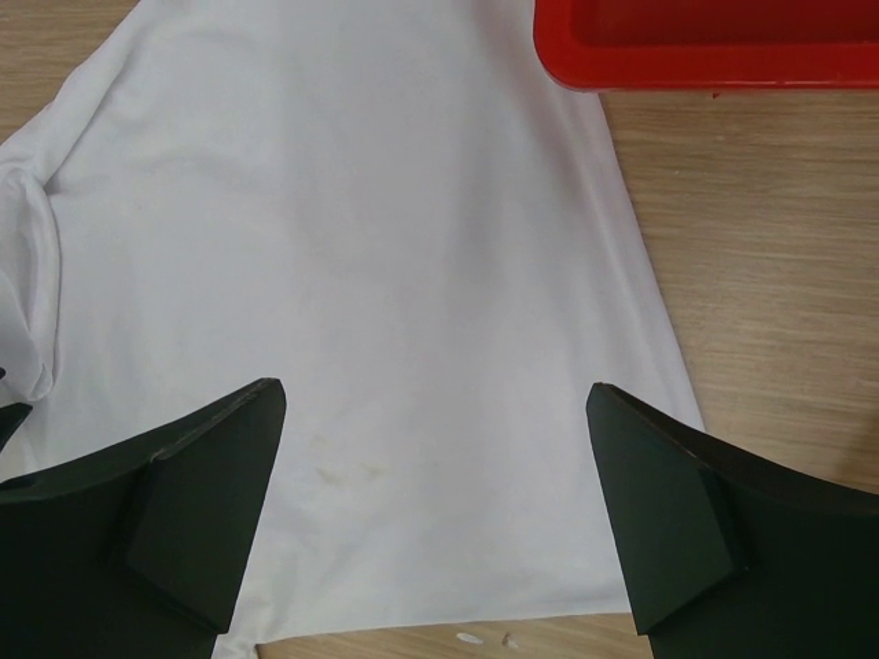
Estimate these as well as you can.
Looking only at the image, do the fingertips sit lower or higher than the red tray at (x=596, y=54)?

lower

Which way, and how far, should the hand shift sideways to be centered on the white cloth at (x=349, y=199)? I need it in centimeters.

5.1 centimeters left

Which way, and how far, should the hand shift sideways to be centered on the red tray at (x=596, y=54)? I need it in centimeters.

5.7 centimeters right

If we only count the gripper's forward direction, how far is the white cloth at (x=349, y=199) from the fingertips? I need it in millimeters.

173 millimeters

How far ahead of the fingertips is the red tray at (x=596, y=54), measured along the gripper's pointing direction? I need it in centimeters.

11.3 centimeters

